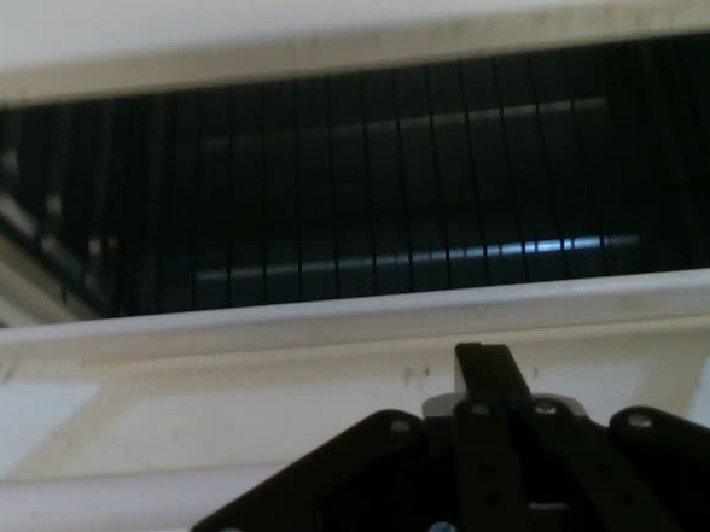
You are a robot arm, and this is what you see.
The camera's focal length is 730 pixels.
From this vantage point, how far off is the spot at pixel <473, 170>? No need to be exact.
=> 0.48 meters
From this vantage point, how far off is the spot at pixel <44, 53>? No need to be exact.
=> 0.21 meters
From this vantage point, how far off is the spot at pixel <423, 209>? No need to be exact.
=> 0.48 meters
